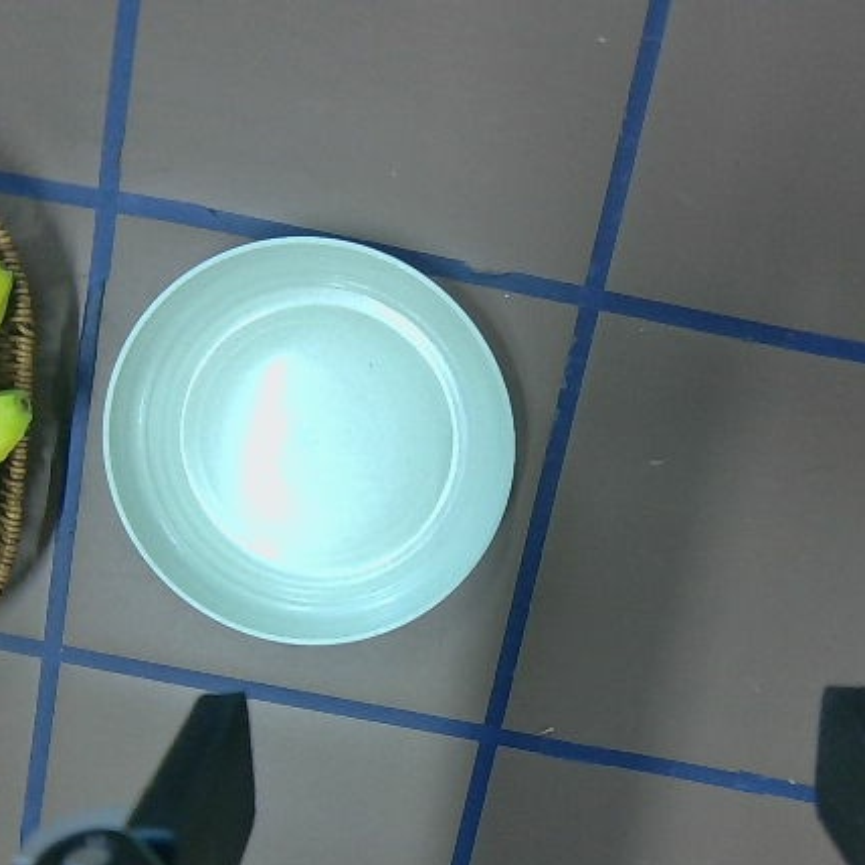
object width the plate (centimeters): 19.6
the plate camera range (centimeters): 46.8
